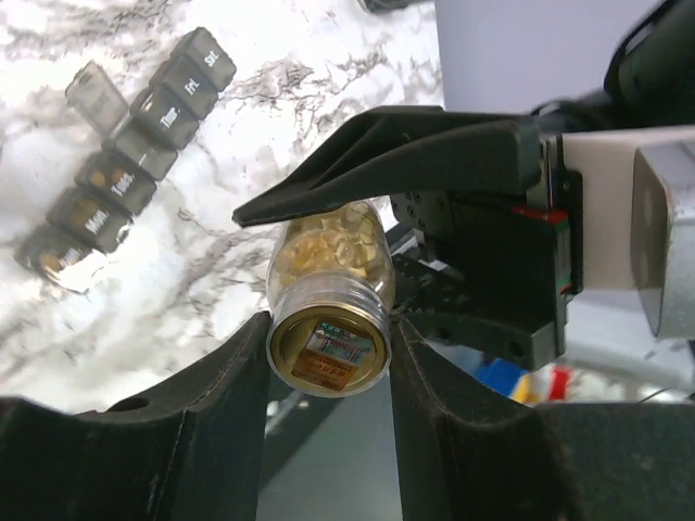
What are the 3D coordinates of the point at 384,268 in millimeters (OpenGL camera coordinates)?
(14, -1, -170)

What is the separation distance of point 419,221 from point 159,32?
23.7 cm

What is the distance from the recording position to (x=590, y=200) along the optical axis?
0.459 ft

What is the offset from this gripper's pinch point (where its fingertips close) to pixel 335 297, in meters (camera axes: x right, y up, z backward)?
(0.002, 0.009, 0.023)

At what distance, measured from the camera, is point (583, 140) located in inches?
5.28

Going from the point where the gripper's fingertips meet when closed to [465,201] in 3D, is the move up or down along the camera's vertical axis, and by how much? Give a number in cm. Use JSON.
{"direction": "up", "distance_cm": 4.5}

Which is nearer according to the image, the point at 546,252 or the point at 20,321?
the point at 546,252

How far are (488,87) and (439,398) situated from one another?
0.68 m

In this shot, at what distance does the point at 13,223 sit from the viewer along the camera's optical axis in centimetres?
24.1

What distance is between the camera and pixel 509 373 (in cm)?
85.2

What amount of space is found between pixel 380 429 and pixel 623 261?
20.39 inches

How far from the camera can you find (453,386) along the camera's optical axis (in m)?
0.08

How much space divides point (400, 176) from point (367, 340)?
0.201 ft

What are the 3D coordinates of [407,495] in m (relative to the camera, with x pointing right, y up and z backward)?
(0.012, -0.049, -0.090)

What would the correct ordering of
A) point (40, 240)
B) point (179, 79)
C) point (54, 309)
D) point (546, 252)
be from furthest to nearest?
point (179, 79), point (54, 309), point (40, 240), point (546, 252)

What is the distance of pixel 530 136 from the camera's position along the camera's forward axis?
0.12 meters

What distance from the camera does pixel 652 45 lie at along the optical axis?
0.16m

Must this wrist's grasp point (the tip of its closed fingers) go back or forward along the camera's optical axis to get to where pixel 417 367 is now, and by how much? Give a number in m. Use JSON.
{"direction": "back", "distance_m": 0.057}

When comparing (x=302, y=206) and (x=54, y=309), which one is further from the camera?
(x=54, y=309)

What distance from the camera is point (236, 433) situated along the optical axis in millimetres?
87

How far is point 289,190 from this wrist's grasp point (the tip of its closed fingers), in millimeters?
63

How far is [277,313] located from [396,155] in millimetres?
69

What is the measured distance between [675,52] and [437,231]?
11.0 cm

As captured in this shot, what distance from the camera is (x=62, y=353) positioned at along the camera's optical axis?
0.882 ft

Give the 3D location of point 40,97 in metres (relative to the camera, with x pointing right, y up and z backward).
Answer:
(-0.181, 0.098, -0.245)

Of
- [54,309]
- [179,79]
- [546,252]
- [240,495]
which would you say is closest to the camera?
[240,495]

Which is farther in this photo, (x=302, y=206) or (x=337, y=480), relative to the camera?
(x=337, y=480)
